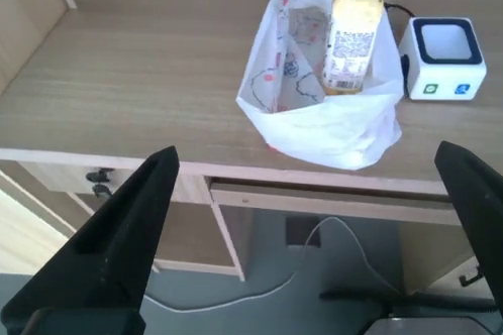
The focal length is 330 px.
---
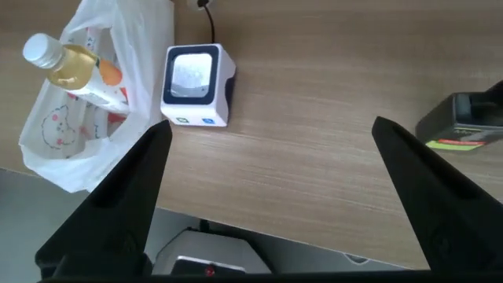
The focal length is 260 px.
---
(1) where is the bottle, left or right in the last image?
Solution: Left.
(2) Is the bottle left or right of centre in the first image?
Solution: Right.
